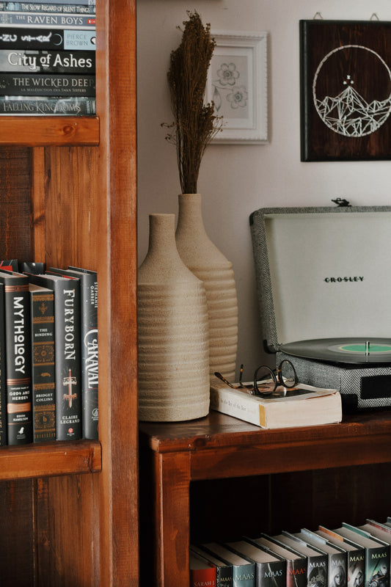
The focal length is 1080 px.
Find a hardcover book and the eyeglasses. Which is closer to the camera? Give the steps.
Hardcover book: at (88, 345), depth ≈ 158.4 cm
Eyeglasses: at (266, 378), depth ≈ 181.8 cm
Comparison: 158.4 < 181.8
Answer: hardcover book
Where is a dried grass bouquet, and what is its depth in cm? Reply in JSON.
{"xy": [192, 100], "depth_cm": 182.9}
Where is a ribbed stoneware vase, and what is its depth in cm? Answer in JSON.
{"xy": [171, 332], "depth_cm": 162.5}
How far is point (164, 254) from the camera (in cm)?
166.9
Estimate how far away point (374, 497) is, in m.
2.034
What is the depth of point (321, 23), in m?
1.980
